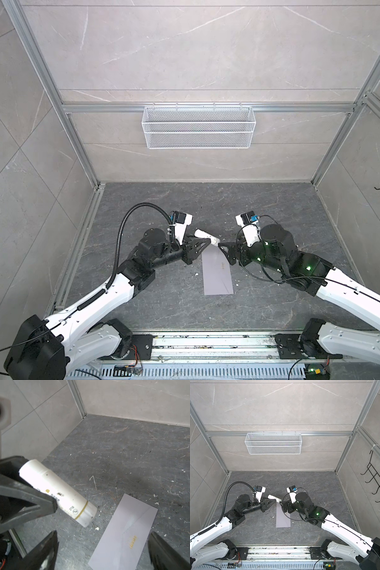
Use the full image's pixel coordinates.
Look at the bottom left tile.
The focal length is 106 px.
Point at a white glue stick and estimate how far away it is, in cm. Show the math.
Pixel: (57, 490)
Opposite edges: (24, 464), (93, 519)
Apparent size = sqrt((93 - 24)**2 + (519 - 464)**2) = 88 px
Real size ~ 9.1 cm
Depth = focal length * real size / apparent size = 106 * 9.1 / 88 = 11.0 cm
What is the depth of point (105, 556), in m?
0.288
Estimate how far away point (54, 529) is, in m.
0.369
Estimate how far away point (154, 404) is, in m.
0.486
